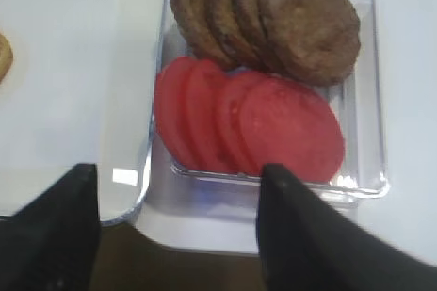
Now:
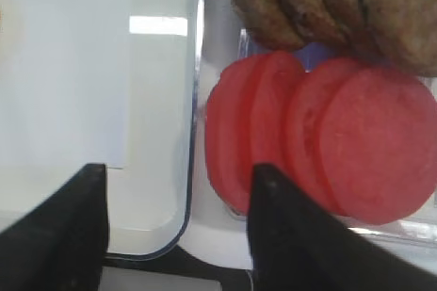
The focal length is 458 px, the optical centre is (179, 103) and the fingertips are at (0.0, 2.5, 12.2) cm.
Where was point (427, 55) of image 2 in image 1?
[311, 62]
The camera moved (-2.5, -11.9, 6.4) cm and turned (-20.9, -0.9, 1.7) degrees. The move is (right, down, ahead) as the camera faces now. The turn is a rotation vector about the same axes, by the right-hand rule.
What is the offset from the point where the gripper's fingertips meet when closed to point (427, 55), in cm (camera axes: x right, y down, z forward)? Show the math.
Same point in image 1: (311, 62)
Lens distortion: small
Corrected for the turn = (311, 62) rotated by (20.9, 0.9, -1.7) degrees = (330, -126)
Shift in y = -126 - 55 = -181 px
Pixels from centre = -126 - 103 = -229 px
Depth = (focal length · move down - pixels from centre · move ahead) / shift = (458 · (-11.9) - (-229) · 6.4) / (-181) = (-5450.2 - (-1465.6)) / (-181) = -3984.6 / (-181) = 22.0 cm
Right of the camera ≈ 11.7 cm
Down from the camera ≈ -2.3 cm
From the fingertips = (right, down, depth) - fingertips = (11.7, -2.3, 22.0) - (0.0, 2.5, 12.2) = (11.7, -4.8, 9.8) cm
Is that point where the fingertips would close? no
